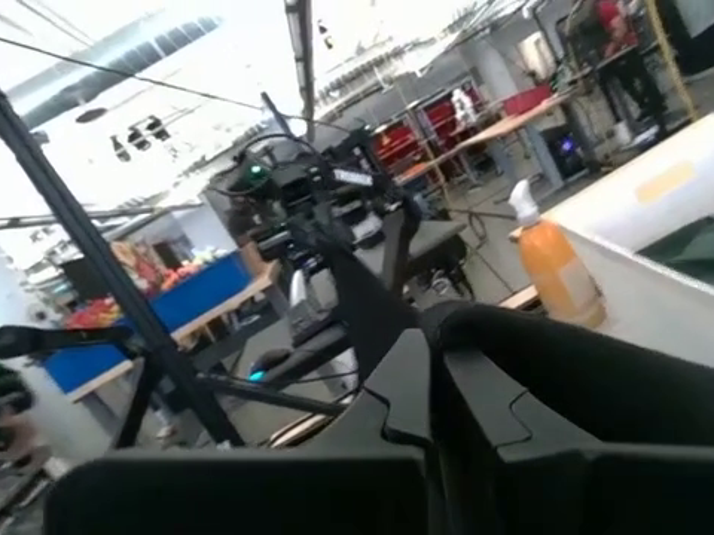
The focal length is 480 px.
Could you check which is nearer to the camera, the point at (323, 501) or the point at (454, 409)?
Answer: The point at (323, 501)
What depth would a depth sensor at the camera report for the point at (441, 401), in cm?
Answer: 8.6 cm
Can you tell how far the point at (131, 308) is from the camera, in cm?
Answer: 85.4 cm
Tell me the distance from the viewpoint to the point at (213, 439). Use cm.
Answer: 87.8 cm
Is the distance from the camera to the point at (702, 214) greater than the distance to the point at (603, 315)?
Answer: No
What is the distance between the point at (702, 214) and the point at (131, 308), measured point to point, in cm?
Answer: 87.2 cm
